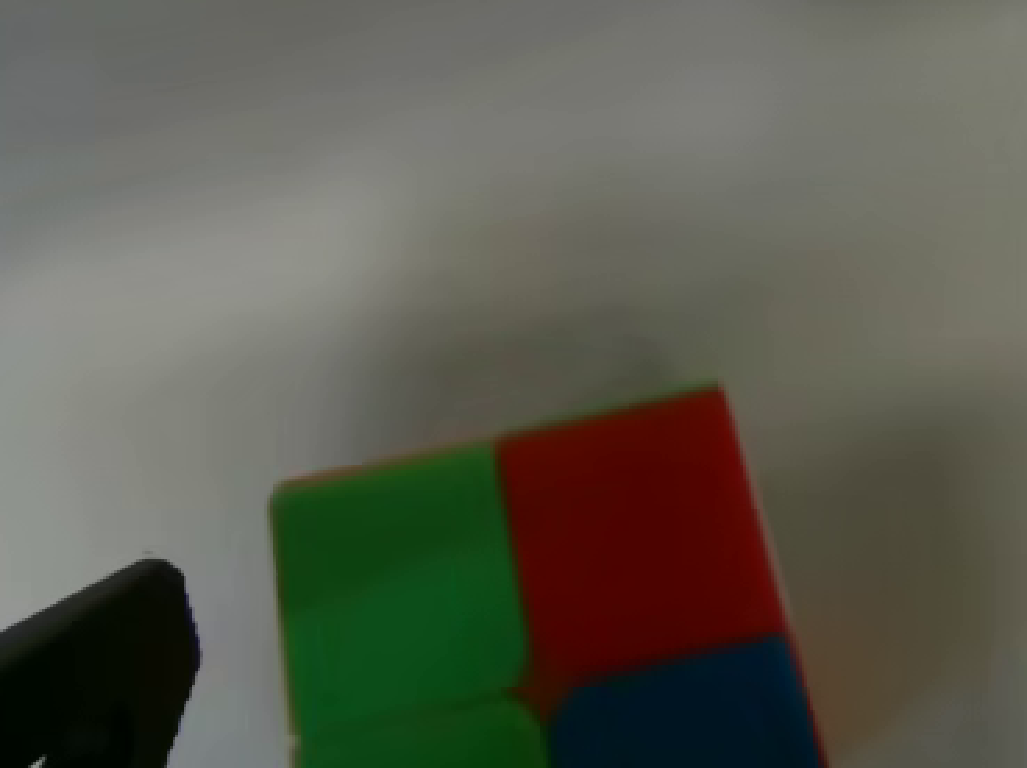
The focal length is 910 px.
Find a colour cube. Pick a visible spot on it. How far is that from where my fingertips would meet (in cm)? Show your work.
Where the fingertips would meet: at (627, 586), depth ≈ 9.9 cm
Colour cube: at (538, 655), depth ≈ 10.9 cm
Forward = object depth - fingertip depth = 10.9 - 9.9 = 1.0 cm
Right of the fingertips ≈ -1.1 cm
Down from the fingertips ≈ 1.1 cm
Straight-line distance = √(forward² + right² + down²) = √(1.0² + (-1.1)² + 1.1²) = 1.8 cm
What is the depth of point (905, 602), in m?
0.152
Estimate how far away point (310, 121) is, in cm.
18.4
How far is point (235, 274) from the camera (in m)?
0.176
